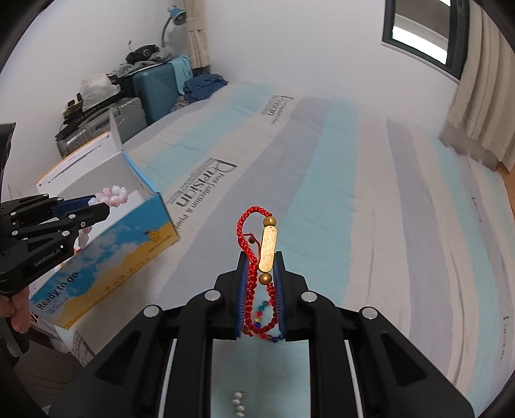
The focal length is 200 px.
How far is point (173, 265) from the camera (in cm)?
31.9
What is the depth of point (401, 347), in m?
0.043
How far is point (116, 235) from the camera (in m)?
0.235
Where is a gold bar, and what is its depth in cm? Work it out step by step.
Position in the image: (269, 240)
Opposite edges: (264, 272), (270, 225)
Size in pixels = sqrt((270 - 264)^2 + (272 - 225)^2) = 47 px
True size ≈ 2.9 cm
Distance = focal length * true size / size in pixels = 200 * 2.9 / 47 = 12.3 cm
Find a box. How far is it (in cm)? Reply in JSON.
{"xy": [138, 230], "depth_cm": 26.7}
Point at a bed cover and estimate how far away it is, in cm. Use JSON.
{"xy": [397, 224], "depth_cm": 41.2}
